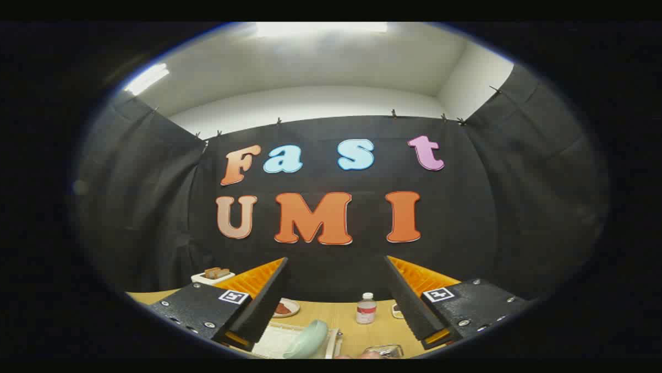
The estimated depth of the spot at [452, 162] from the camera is 76.9 cm.
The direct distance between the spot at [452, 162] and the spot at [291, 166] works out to 81.9 cm.
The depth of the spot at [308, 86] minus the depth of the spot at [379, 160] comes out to 82.8 cm.
